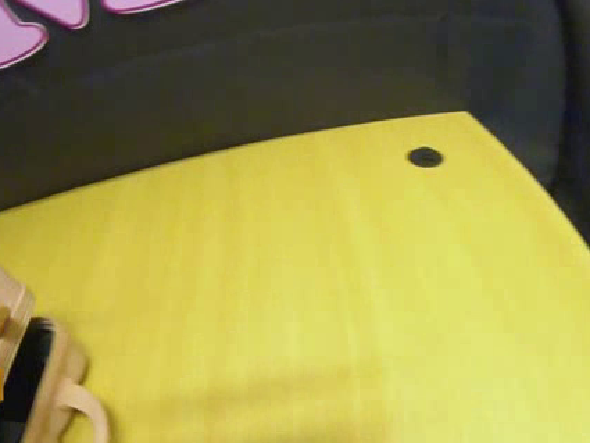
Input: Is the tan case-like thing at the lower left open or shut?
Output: It looks open.
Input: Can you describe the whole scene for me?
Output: A yellow tabletop with a faint wood grain fills most of the view, with a round black disc-like fitting near its far right corner. A tan, case-like object with a curved handle and a dark interior is partly visible at the lower left. Behind the table is a dark surface with pink, light-edged shapes that look like the bottoms of large letters.
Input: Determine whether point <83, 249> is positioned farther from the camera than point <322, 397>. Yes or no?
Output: Yes
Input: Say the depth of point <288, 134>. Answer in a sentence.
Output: Point <288, 134> sits about 73.4 centimeters away.
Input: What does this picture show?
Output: It shows a mostly bare yellow wood-look tabletop against a dark backdrop, with part of a tan object with a handle at the lower left.
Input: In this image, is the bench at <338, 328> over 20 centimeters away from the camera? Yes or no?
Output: Yes
